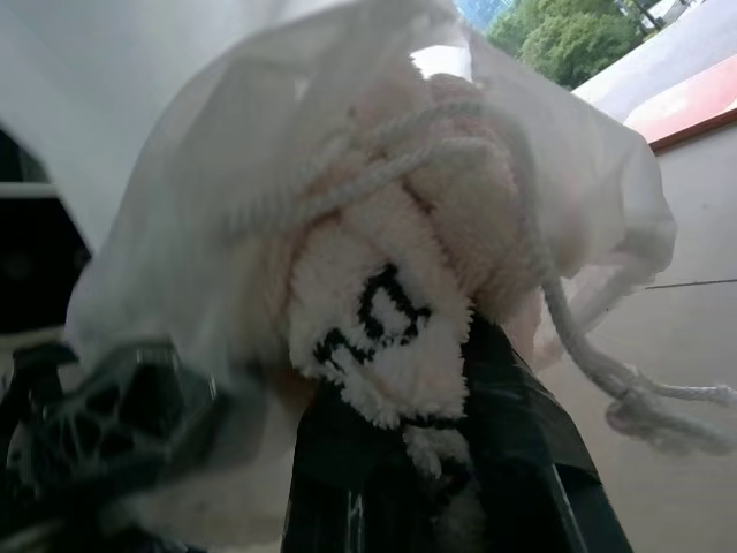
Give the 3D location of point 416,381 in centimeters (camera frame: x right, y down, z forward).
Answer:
(0.7, 1.3, 5.7)

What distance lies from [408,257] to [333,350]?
0.052ft

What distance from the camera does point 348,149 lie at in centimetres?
6.6

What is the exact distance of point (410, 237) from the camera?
0.062 metres

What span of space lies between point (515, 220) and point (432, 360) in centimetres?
2.5

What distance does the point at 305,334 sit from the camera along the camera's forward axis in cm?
6.2

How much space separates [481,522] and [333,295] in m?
0.035

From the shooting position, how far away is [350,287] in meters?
0.061

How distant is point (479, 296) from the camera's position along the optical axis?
6.9 centimetres

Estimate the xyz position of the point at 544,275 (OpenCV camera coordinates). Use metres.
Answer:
(0.028, 0.000, 0.070)

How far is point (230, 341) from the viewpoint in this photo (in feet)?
0.243

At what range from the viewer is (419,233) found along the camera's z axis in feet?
0.205

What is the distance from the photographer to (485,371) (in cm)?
6.0

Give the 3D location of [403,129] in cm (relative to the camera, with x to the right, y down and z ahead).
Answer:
(0.6, -2.2, 6.7)

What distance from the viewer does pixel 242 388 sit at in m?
0.078

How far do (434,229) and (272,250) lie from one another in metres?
0.024
